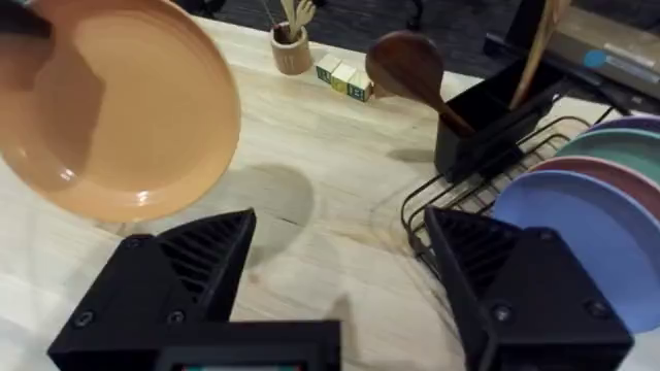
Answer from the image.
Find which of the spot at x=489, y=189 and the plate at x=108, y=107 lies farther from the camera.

the spot at x=489, y=189

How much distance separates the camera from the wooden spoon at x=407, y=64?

35cm

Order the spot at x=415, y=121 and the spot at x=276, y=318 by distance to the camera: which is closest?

the spot at x=276, y=318

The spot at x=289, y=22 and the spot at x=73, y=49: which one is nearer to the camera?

the spot at x=73, y=49

